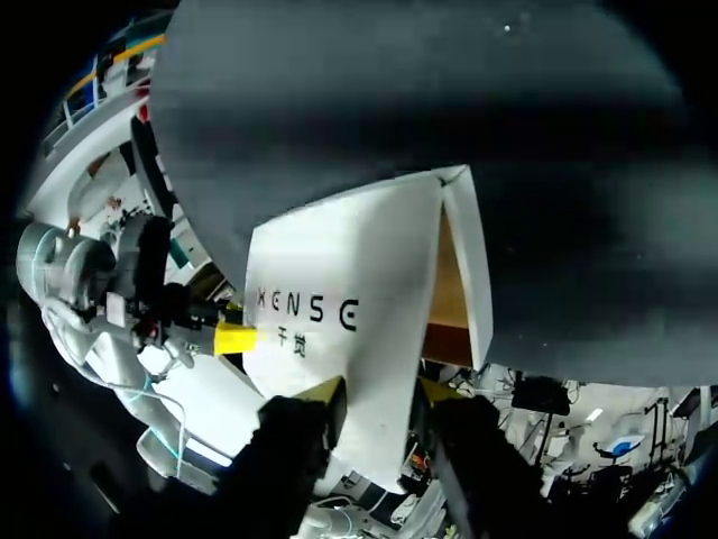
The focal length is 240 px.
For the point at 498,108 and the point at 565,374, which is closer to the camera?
the point at 498,108

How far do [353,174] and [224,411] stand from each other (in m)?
3.65

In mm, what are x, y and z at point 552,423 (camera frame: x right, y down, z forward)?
(1661, 1275, 1449)

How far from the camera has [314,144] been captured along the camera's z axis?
152 mm

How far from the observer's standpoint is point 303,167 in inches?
6.89

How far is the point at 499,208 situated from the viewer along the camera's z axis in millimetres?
117

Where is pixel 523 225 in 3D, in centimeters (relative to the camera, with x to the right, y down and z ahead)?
(8.7, -3.7, 11.5)

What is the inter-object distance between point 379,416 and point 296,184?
0.20m

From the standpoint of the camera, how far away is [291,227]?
16.5 cm

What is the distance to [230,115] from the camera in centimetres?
16.7

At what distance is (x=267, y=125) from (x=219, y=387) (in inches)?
138.28

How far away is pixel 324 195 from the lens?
18.5 centimetres

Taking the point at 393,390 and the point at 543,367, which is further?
the point at 543,367

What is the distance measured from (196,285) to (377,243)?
92.75 inches

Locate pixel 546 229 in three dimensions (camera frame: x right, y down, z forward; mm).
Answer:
(100, -34, 107)

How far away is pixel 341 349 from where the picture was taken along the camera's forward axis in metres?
0.12

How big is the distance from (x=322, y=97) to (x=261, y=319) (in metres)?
0.18

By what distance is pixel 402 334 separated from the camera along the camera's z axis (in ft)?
0.33

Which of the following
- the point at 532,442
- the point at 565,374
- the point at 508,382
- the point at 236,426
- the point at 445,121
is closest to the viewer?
the point at 445,121

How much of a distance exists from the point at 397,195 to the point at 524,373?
107.7cm

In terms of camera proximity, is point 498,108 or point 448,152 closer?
point 498,108

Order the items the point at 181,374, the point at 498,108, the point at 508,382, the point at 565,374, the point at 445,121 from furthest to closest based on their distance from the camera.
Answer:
the point at 181,374, the point at 508,382, the point at 565,374, the point at 445,121, the point at 498,108

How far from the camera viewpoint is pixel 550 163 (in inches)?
3.25
